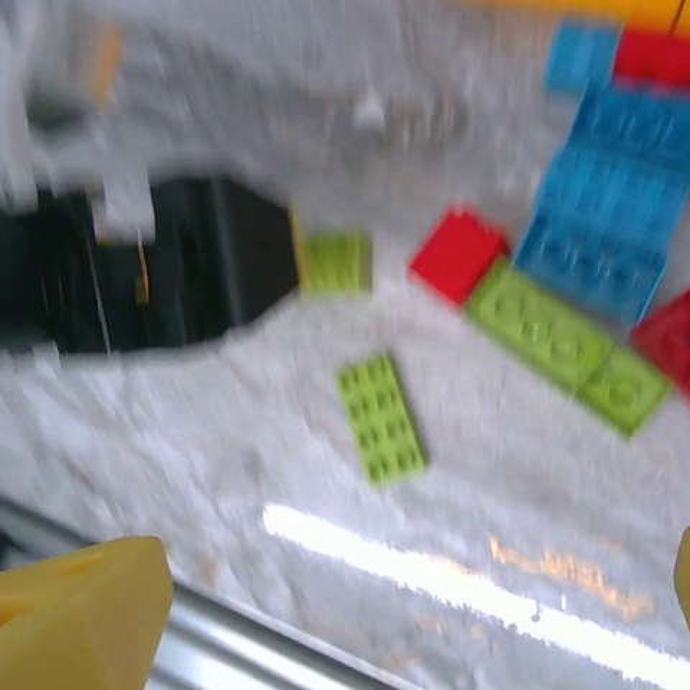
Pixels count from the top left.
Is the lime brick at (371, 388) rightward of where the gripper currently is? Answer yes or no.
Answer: No.
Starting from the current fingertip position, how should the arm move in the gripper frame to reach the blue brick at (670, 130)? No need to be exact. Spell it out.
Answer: Right: eleven centimetres; up: five centimetres; forward: twenty centimetres.
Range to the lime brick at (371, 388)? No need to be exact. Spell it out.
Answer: Twenty-nine centimetres.
